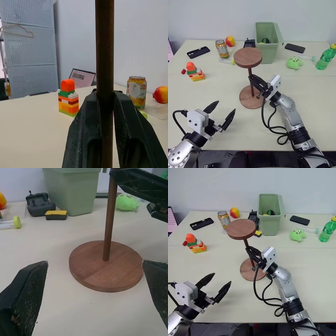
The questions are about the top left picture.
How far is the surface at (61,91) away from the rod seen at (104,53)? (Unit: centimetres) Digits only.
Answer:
37.2
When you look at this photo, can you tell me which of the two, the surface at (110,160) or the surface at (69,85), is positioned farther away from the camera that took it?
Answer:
surface at (69,85)
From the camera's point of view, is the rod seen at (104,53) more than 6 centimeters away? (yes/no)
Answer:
Yes.
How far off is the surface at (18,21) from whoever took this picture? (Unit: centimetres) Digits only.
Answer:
124.3
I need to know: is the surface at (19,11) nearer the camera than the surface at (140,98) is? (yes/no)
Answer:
No.
